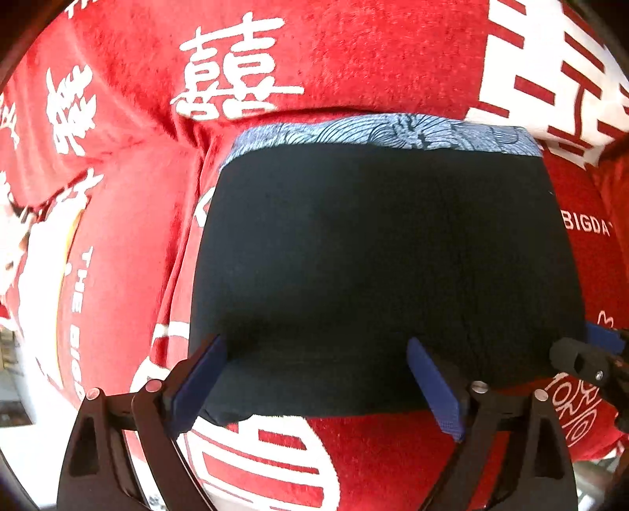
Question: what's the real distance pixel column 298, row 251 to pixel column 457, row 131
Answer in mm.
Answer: 144 millimeters

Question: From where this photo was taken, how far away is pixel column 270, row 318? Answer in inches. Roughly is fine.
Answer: 4 inches

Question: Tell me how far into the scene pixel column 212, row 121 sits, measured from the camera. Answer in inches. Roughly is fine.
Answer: 10 inches

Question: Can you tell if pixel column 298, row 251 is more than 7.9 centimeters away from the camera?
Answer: yes

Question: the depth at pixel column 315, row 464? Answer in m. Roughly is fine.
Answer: 0.15 meters

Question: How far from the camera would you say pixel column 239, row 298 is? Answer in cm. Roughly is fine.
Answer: 11 centimeters

